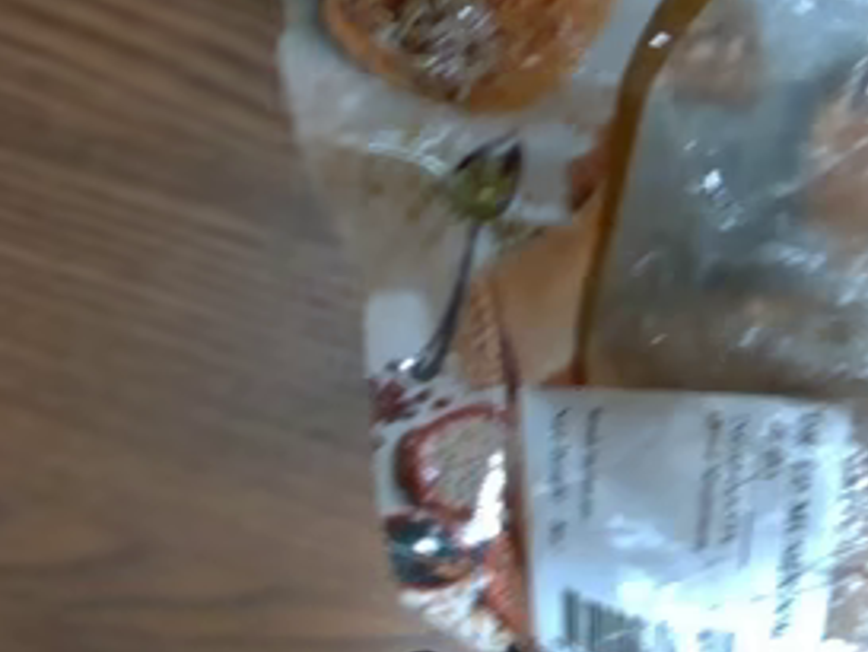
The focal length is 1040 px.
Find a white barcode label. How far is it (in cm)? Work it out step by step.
Pixel: (685, 485)
Opposite edges: (532, 543), (823, 576)
Size in pixels = sqrt((823 - 532)^2 + (576 - 543)^2) = 293 px
Real size ≈ 3.4 cm
Distance from the camera = focal length * real size / size in pixels = 1040 * 3.4 / 293 = 12.1 cm
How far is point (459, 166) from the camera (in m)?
0.117
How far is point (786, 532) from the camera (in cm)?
11.8
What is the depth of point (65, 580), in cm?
22.0
